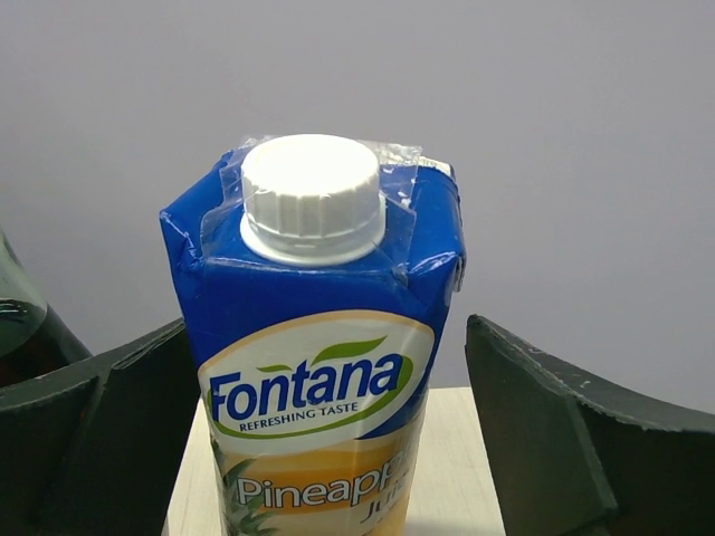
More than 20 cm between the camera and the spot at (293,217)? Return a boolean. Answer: False
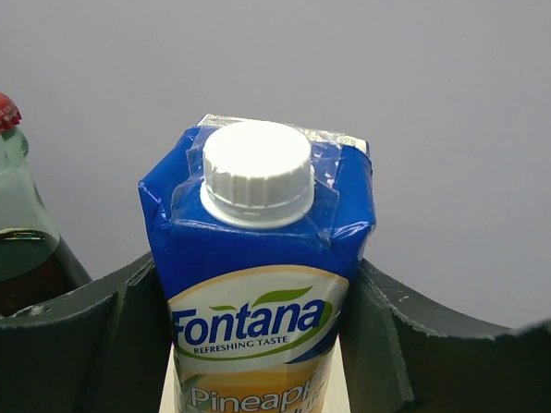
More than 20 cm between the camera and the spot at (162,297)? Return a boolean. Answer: False
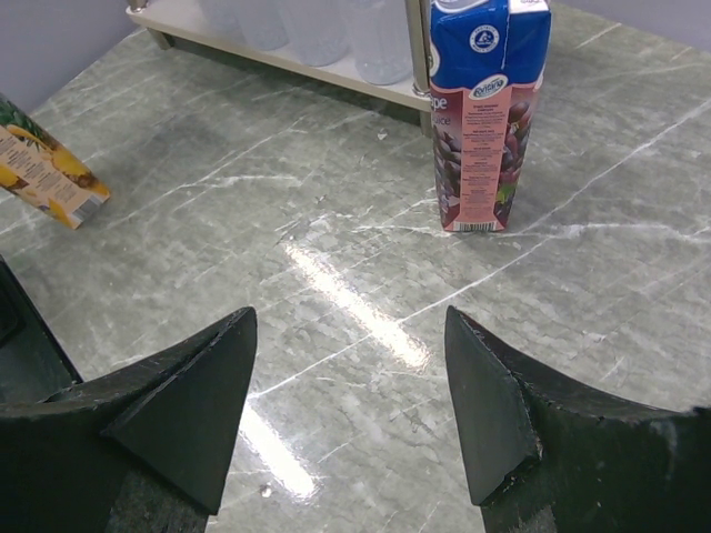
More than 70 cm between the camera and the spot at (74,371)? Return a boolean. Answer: False
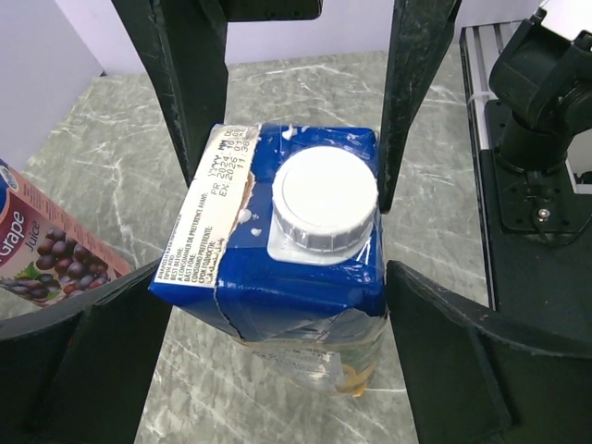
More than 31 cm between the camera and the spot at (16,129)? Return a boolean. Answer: True
